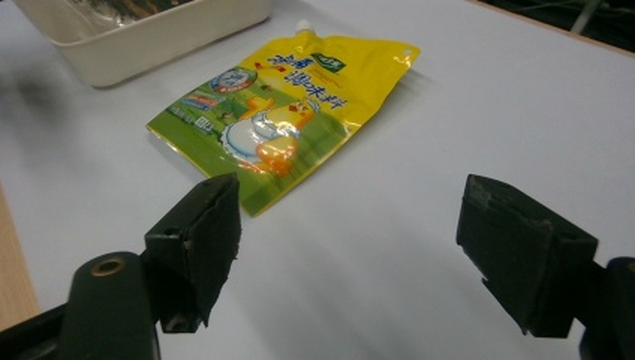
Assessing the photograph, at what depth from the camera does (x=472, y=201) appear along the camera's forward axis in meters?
0.089

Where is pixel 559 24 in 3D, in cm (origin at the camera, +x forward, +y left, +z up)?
(154.4, -115.9, 73.9)

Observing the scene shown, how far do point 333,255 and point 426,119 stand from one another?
0.143m

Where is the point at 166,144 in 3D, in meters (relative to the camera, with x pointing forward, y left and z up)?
(0.261, 0.120, 0.028)

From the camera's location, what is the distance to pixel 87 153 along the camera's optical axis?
259 millimetres

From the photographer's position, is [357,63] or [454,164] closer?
[454,164]

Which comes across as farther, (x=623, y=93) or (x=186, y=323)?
(x=623, y=93)

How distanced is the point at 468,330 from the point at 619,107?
0.242 metres

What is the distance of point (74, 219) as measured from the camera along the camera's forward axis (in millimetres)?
220

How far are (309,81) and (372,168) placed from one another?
0.307ft

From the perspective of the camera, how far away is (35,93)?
314 millimetres

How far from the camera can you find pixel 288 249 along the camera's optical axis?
0.198 meters

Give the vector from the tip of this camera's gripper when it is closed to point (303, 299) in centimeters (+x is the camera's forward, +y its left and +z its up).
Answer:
(6.7, 1.6, -5.9)

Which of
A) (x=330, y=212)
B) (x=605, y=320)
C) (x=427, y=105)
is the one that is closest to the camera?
(x=605, y=320)

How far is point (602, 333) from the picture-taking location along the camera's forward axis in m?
0.061

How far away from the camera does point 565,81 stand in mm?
291

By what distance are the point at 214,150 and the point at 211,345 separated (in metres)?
0.124

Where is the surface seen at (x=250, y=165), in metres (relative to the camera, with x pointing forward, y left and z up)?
(0.220, 0.044, 0.009)

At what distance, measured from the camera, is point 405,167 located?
23.5 cm

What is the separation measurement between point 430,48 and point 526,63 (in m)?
0.091

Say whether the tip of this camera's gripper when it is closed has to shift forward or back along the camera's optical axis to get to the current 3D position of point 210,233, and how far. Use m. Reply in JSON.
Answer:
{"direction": "back", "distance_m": 0.037}

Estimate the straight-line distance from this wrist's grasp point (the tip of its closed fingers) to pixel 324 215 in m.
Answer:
0.102

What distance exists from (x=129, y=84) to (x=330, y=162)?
22.3cm

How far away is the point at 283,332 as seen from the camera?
0.169 meters

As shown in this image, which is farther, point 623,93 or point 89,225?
point 623,93

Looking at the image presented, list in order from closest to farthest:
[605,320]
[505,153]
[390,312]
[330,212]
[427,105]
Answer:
[605,320], [390,312], [330,212], [505,153], [427,105]

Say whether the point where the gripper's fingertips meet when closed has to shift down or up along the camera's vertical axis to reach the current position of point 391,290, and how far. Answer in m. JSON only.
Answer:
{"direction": "down", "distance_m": 0.055}
